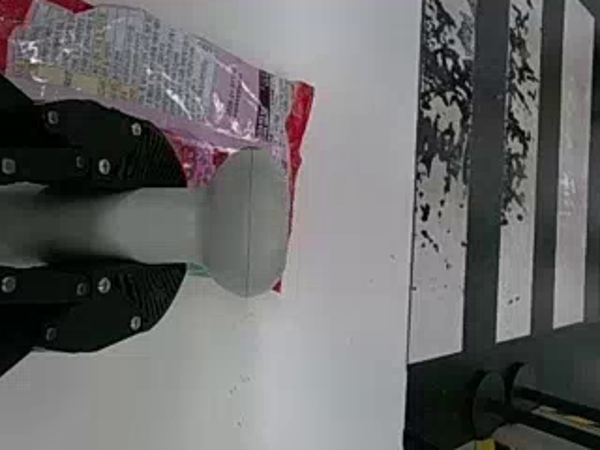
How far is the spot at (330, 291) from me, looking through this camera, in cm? 39.6 cm.
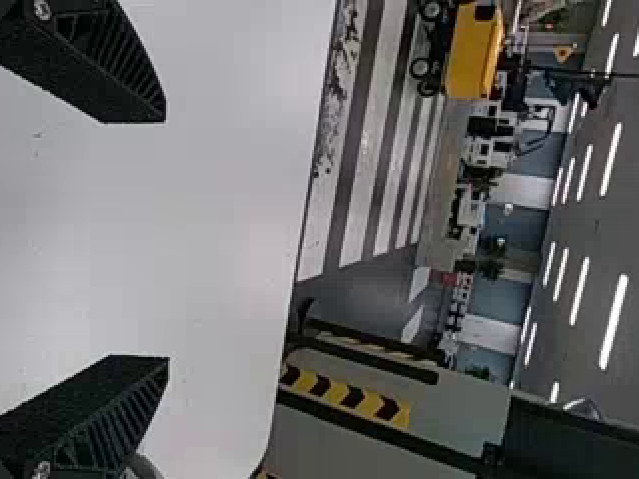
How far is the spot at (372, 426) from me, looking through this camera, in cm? 144.9 cm.
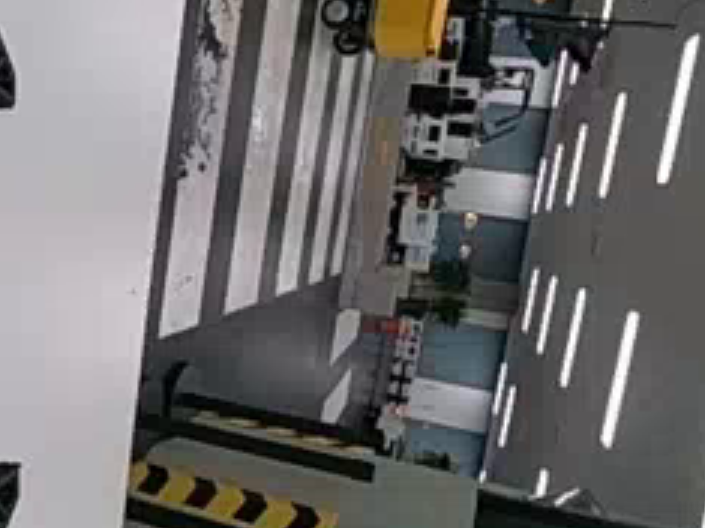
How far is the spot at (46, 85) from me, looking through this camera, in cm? 39.4 cm.
